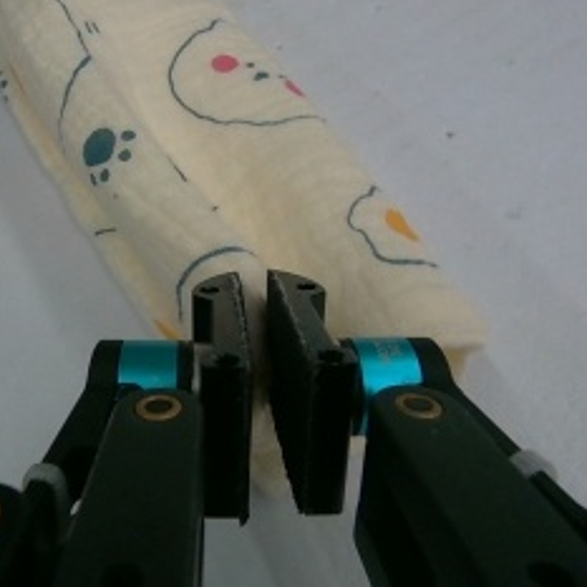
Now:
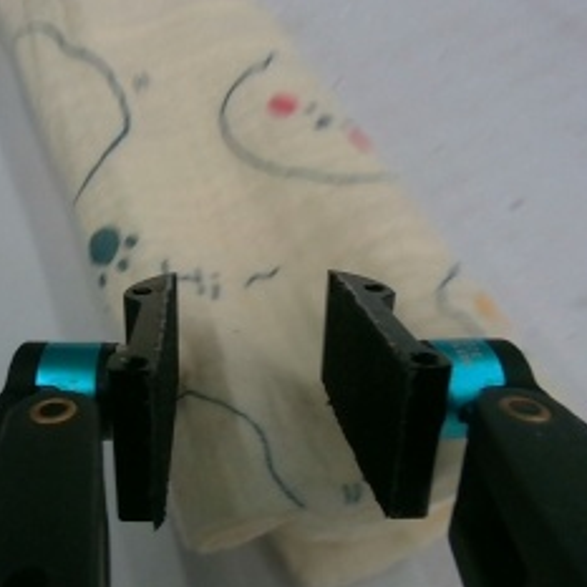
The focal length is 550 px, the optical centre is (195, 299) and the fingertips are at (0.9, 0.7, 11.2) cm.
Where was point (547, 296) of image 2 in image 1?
[479, 212]
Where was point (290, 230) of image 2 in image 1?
[229, 170]
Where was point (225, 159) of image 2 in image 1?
[173, 112]
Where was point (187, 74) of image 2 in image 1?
[139, 37]
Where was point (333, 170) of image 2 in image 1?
[268, 116]
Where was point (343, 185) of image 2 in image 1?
[277, 128]
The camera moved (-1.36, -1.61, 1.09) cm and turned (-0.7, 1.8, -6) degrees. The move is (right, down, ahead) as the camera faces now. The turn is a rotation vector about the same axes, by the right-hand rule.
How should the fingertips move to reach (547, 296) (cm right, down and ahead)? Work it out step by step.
Match in image 1: (479, 212)
Lens distortion: small
With the camera's turn undone = (479, 212) rotated by (0.7, -1.8, 6) degrees = (466, 235)
Shift in x = 466 - 547 = -81 px
Pixels from centre = 466 - 195 = 271 px
Depth = (focal length × move right - pixels from centre × move ahead) / shift = (550 × (-1.36) - 271 × 1.09) / (-81) = (-748 - 295.39) / (-81) = -1043.39 / (-81) = 12.9 cm
Right of the camera = (x - centre x) × depth / focal length = (547 - 195) × 12.9 / 550 = 8.3 cm
Down from the camera = (y - centre y) × depth / focal length = (296 - 299) × 12.9 / 550 = -0.1 cm
From the fingertips = (right, down, depth) - fingertips = (8.3, -0.1, 12.9) - (0.9, 0.7, 11.2) = (7.4, -0.8, 1.7) cm
Between the fingers? no
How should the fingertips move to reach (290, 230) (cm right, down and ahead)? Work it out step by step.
Match in image 1: (229, 170)
Lens distortion: small
With the camera's turn undone = (229, 170) rotated by (0.7, -1.8, 6) degrees = (225, 167)
Shift in x = 225 - 290 = -65 px
Pixels from centre = 225 - 195 = 30 px
Depth = (focal length × move right - pixels from centre × move ahead) / shift = (550 × (-1.36) - 30 × 1.09) / (-65) = (-748 - 32.7) / (-65) = -780.7 / (-65) = 12.0 cm
Right of the camera = (x - centre x) × depth / focal length = (290 - 195) × 12.0 / 550 = 2.1 cm
Down from the camera = (y - centre y) × depth / focal length = (230 - 299) × 12.0 / 550 = -1.5 cm
From the fingertips = (right, down, depth) - fingertips = (2.1, -1.5, 12.0) - (0.9, 0.7, 11.2) = (1.2, -2.2, 0.8) cm
Between the fingers? no
